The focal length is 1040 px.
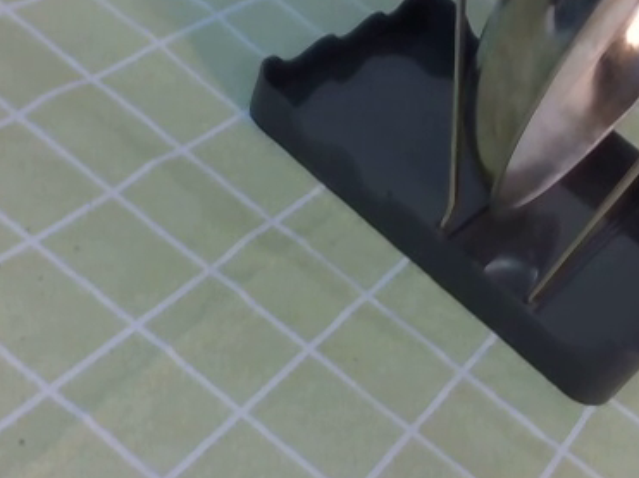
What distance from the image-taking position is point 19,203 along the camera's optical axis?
37.5 cm

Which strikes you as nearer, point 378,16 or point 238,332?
point 238,332

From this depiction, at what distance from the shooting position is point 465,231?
0.446 metres

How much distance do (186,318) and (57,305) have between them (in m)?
0.043

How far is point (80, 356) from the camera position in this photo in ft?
1.121

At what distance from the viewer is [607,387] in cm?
39.2

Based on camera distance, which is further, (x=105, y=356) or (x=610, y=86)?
(x=610, y=86)

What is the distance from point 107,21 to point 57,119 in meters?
0.066

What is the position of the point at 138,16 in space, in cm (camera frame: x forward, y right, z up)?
(46.3, -7.6, 9.4)

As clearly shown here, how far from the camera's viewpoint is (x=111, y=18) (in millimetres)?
456

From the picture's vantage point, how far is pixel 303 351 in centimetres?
37.2

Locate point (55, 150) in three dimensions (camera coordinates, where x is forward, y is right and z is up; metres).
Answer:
(0.397, -0.096, 0.032)

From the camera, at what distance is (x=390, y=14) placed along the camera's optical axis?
51.6 centimetres

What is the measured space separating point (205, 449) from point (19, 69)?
175mm

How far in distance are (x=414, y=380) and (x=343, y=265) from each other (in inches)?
2.19

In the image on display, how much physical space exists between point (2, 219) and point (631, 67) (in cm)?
26.2

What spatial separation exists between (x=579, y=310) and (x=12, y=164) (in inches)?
9.13

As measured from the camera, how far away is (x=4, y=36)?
42.8 cm

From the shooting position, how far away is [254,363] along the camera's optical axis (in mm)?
362

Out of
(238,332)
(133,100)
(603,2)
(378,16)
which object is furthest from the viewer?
(378,16)

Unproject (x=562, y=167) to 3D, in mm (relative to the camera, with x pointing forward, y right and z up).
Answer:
(457, 107, 32)

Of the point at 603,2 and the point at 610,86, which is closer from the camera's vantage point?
the point at 603,2

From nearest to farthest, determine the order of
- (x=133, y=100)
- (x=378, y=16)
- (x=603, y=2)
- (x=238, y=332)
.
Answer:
(x=603, y=2) → (x=238, y=332) → (x=133, y=100) → (x=378, y=16)
